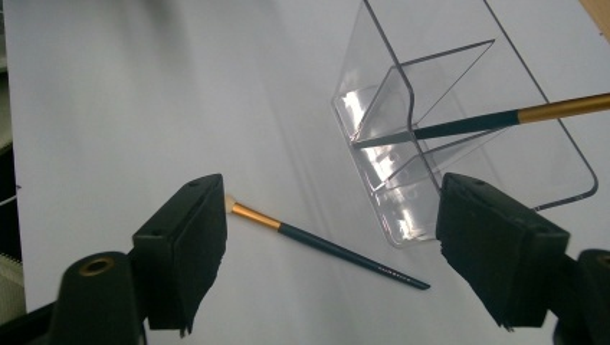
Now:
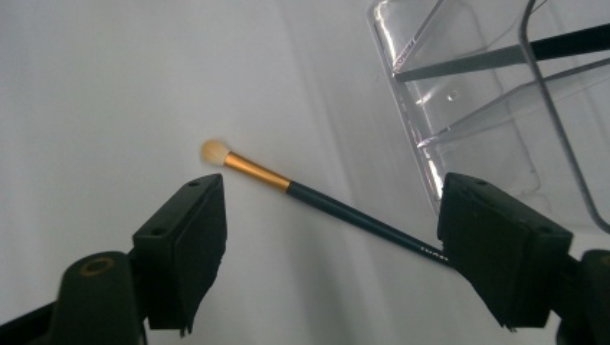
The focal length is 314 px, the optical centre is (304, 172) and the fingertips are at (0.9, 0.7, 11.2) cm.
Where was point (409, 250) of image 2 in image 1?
[370, 271]
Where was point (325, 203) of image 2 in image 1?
[308, 238]
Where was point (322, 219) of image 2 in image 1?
[306, 250]
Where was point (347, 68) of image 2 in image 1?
[318, 140]
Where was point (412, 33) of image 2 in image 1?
[361, 115]
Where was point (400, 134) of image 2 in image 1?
[358, 185]
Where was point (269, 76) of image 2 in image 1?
[262, 147]
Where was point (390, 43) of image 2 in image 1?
[348, 122]
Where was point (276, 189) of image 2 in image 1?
[270, 229]
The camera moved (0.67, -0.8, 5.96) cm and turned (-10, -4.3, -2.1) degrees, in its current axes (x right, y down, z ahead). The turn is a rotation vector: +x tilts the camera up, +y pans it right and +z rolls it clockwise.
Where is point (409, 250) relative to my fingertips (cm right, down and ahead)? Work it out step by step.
Same point in image 1: (370, 271)
Lens distortion: small
Corrected for the turn = (370, 271) rotated by (10, 4.3, 2.1) degrees = (389, 217)
Shift in y = 217 - 250 = -33 px
Pixels from centre = 217 - 172 = 45 px
Depth = (focal length * move down - pixels from centre * move ahead) / shift = (314 * (-0.8) - 45 * 5.96) / (-33) = (-251.2 - 268.2) / (-33) = -519.4 / (-33) = 15.7 cm
Right of the camera = (x - centre x) * depth / focal length = (409 - 304) * 15.7 / 314 = 5.2 cm
Down from the camera = (y - centre y) * depth / focal length = (250 - 172) * 15.7 / 314 = 3.9 cm
From the fingertips = (right, down, depth) - fingertips = (5.2, 3.9, 15.7) - (0.9, 0.7, 11.2) = (4.3, 3.2, 4.5) cm
Would closing now pinch that exact spot? no
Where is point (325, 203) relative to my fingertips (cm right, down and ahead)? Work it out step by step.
Same point in image 1: (308, 238)
Lens distortion: small
Corrected for the turn = (308, 238) rotated by (10, 4.3, 2.1) degrees = (330, 183)
Shift in y = 183 - 203 = -20 px
Pixels from centre = 183 - 172 = 11 px
Depth = (focal length * move down - pixels from centre * move ahead) / shift = (314 * (-0.8) - 11 * 5.96) / (-20) = (-251.2 - 65.56) / (-20) = -316.76 / (-20) = 15.8 cm
Right of the camera = (x - centre x) * depth / focal length = (325 - 304) * 15.8 / 314 = 1.1 cm
Down from the camera = (y - centre y) * depth / focal length = (203 - 172) * 15.8 / 314 = 1.6 cm
From the fingertips = (right, down, depth) - fingertips = (1.1, 1.6, 15.8) - (0.9, 0.7, 11.2) = (0.2, 0.9, 4.6) cm
Would closing now pinch that exact spot? no
